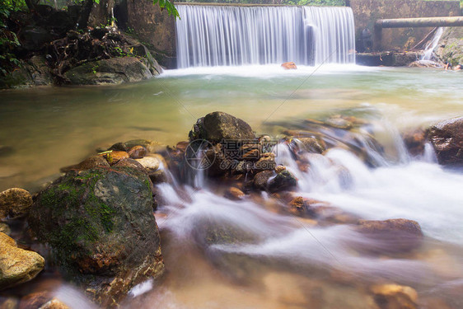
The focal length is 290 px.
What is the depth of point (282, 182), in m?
3.609
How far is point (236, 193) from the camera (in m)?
3.574
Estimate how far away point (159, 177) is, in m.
3.557
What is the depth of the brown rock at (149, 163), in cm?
362.9
